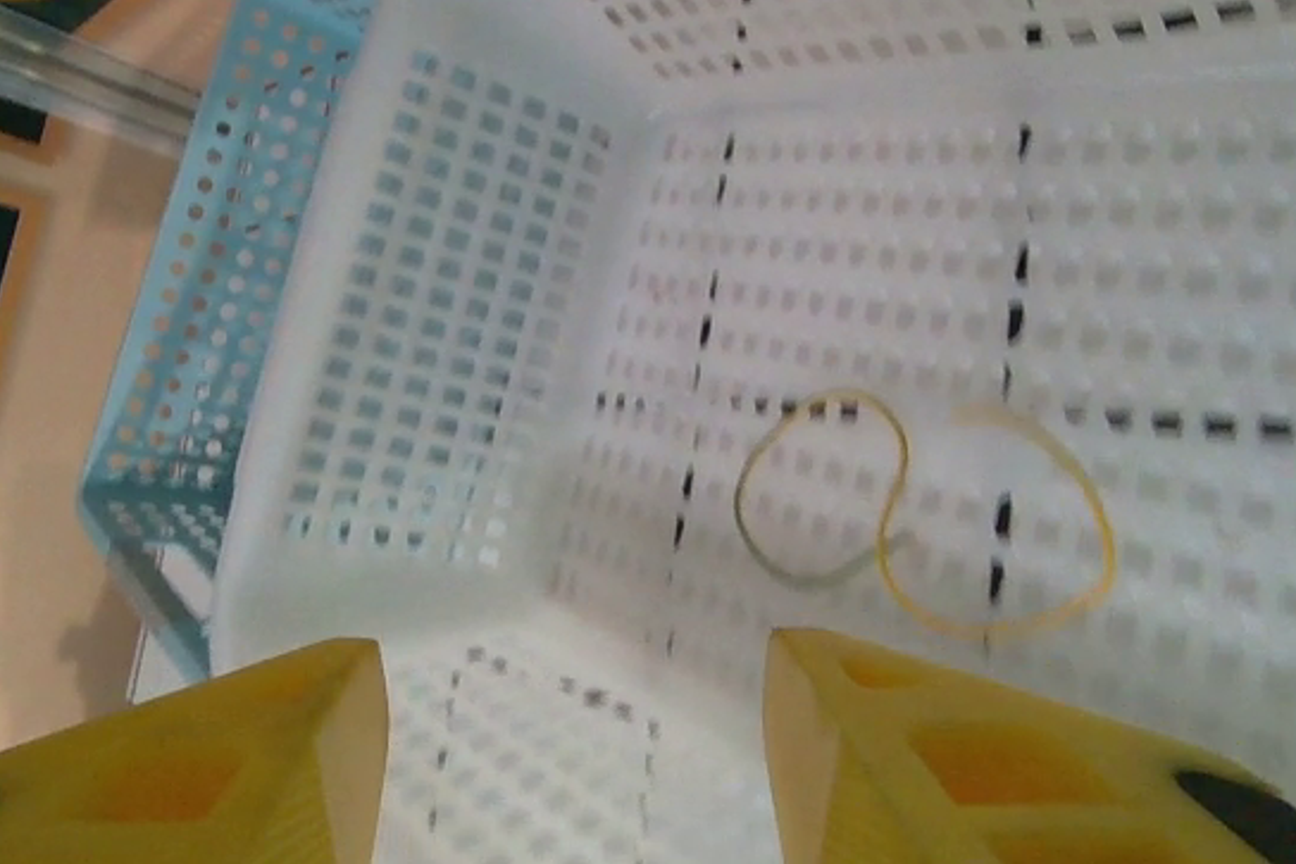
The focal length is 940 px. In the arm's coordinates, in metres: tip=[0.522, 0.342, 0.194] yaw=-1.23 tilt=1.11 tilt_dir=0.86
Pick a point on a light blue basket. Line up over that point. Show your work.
Light blue basket: pixel (156, 491)
Going straight down, the gripper lands at: (1127, 714)
Error right in the image ~ -0.410 m
Error up in the image ~ 0.122 m
Image right, in the arm's axes = (cos(yaw), sin(yaw)) = (cos(-1.23), sin(-1.23)) = (0.334, -0.942)
Image up, in the arm's axes = (-sin(yaw), cos(yaw)) = (0.942, 0.334)
Move = error right * image right + error up * image up = -0.410 * (0.334, -0.942) + 0.122 * (0.942, 0.334) = (-0.022, 0.427) m
Target = tip + move = (0.522, 0.342) + (-0.022, 0.427) = (0.500, 0.769) m
Distance to move = sqrt((-0.022)**2 + 0.427**2) = 0.428 m
Lined up to begin with (within 0.02 m)? 0.428 >= 0.02, so no
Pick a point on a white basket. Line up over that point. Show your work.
White basket: pixel (887, 77)
Going straight down, the gripper lands at: (1127, 714)
Error right in the image ~ -0.017 m
Error up in the image ~ 0.174 m
Image right, in the arm's axes = (cos(yaw), sin(yaw)) = (cos(-1.23), sin(-1.23)) = (0.334, -0.942)
Image up, in the arm's axes = (-sin(yaw), cos(yaw)) = (0.942, 0.334)
Move = error right * image right + error up * image up = -0.017 * (0.334, -0.942) + 0.174 * (0.942, 0.334) = (0.158, 0.074) m
Target = tip + move = (0.522, 0.342) + (0.158, 0.074) = (0.680, 0.416) m
Distance to move = sqrt(0.158**2 + 0.074**2) = 0.174 m
Lined up to begin with (within 0.02 m)? 0.174 >= 0.02, so no
